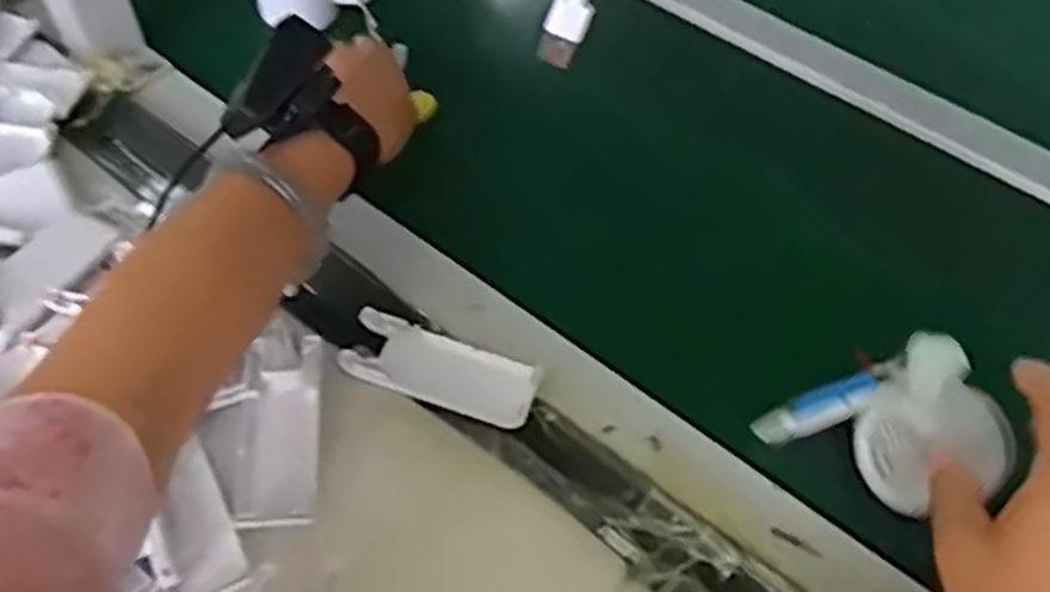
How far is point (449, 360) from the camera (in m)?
0.489
